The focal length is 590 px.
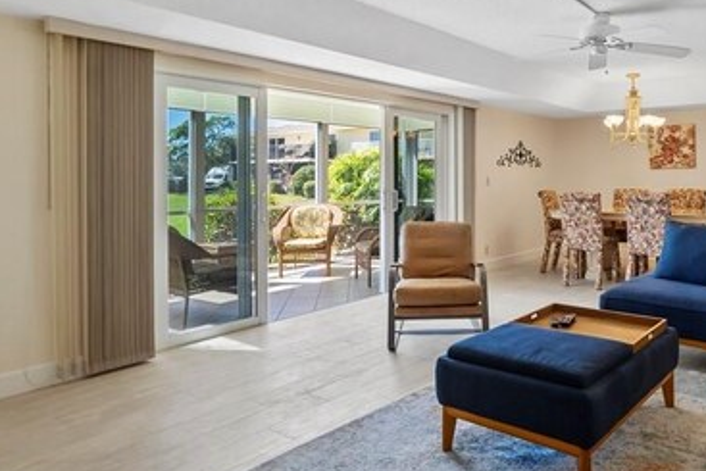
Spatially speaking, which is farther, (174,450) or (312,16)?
(312,16)

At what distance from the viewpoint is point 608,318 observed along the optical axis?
10.7ft

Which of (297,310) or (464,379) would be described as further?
(297,310)

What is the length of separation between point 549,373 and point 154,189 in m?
2.98

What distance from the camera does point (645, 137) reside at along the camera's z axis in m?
6.66

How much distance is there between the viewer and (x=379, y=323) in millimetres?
5041

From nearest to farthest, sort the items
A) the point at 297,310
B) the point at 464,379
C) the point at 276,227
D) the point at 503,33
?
the point at 464,379 < the point at 503,33 < the point at 297,310 < the point at 276,227

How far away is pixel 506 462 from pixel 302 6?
9.53ft

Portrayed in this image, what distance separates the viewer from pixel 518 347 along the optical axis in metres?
2.61

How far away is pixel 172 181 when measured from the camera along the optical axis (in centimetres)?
441

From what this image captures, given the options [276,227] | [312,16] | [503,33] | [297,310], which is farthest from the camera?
[276,227]

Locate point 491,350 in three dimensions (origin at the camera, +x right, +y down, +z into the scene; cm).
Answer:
(62, 50, 260)

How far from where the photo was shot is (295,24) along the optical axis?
373cm

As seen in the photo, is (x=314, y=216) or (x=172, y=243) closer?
(x=172, y=243)

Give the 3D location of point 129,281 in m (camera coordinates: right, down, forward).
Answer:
(-1.41, 0.27, 4.06)

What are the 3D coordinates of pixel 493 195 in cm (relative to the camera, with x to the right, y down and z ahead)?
(180, -52, 730)

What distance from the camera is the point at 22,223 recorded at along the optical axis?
143 inches

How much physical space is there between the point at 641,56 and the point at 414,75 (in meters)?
2.38

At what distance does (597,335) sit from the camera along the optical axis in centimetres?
296

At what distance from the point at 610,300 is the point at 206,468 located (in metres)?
2.69

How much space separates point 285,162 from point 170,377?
477 cm

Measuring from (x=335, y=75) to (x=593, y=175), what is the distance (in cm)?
476

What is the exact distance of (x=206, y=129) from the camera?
15.0ft
